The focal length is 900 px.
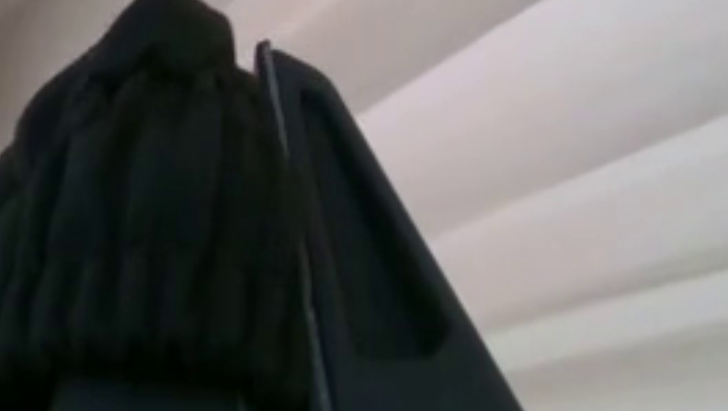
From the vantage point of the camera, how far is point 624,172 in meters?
0.785

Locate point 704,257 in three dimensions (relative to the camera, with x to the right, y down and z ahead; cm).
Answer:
(29.8, 4.3, 87.9)

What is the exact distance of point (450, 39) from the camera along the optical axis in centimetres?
68.4

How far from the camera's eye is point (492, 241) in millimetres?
922

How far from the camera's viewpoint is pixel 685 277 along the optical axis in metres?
0.920

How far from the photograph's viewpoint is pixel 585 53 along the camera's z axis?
67.4 cm

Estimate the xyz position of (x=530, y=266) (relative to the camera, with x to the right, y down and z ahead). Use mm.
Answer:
(162, 58, 949)

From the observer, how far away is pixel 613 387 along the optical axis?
1.169 metres

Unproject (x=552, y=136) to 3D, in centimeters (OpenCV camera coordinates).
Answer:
(14.9, -5.8, 76.3)

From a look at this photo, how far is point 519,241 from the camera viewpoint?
0.910 m

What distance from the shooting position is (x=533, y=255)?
928mm

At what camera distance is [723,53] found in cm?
65.3
